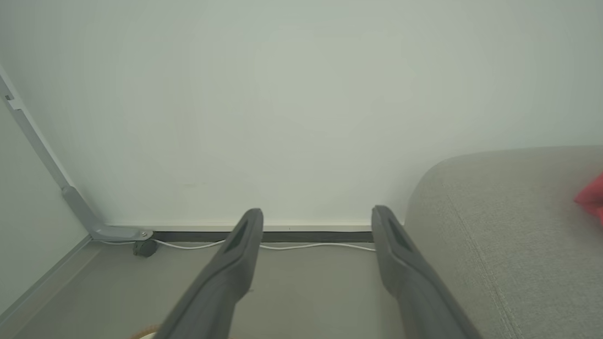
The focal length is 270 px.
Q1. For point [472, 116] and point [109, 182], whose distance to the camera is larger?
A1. point [109, 182]

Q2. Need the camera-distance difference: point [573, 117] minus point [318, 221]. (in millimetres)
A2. roughly -253 mm

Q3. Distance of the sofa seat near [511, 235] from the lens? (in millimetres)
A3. roughly 271 mm

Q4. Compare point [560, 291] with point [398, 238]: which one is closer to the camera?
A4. point [398, 238]

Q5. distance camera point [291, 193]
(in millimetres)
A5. roughly 746 mm

